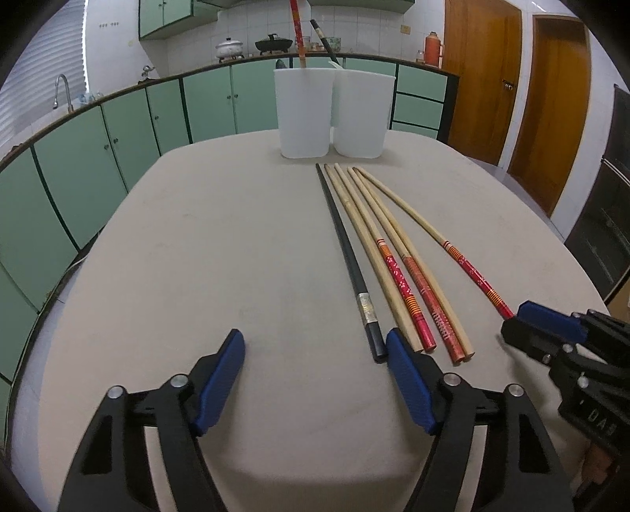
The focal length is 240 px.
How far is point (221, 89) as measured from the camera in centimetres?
138.3

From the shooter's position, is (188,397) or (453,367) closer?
(188,397)

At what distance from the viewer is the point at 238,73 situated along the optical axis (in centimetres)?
128.9

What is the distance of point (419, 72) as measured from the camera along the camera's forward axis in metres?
1.132

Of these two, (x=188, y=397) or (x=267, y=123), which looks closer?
(x=188, y=397)

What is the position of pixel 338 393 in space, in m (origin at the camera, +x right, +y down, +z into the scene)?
(0.011, 0.060, 0.104)

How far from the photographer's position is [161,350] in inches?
4.49

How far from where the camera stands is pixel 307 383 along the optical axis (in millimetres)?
107

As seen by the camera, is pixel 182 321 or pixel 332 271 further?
pixel 332 271

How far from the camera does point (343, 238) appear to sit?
0.582 ft

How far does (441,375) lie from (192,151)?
44.4 centimetres

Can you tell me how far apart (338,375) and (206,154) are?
0.366 meters

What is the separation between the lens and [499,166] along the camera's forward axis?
6.236ft

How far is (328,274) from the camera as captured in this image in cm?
15.6

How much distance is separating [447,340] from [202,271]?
0.163 metres

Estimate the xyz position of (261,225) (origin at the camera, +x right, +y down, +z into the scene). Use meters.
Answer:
(-0.043, -0.034, 0.192)

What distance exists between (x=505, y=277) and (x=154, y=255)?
291 millimetres
